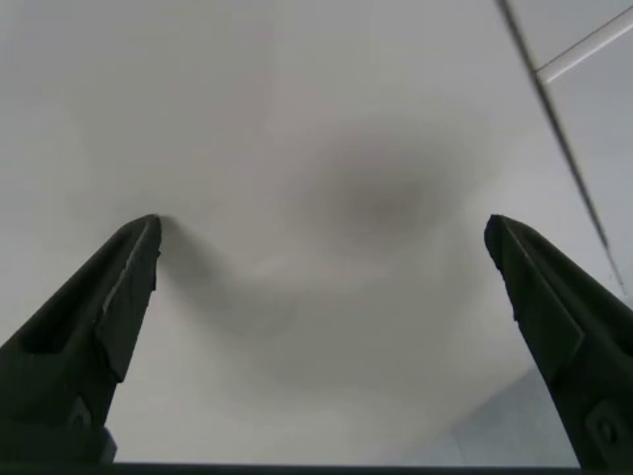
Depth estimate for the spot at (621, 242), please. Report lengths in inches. 11.7 in
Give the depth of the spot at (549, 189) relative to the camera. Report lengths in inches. 8.6 in
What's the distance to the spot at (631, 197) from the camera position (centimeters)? 24.8 cm
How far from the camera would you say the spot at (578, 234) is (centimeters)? 26.7 cm
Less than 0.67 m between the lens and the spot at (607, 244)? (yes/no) yes
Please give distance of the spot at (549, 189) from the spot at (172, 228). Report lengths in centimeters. 18.1 cm
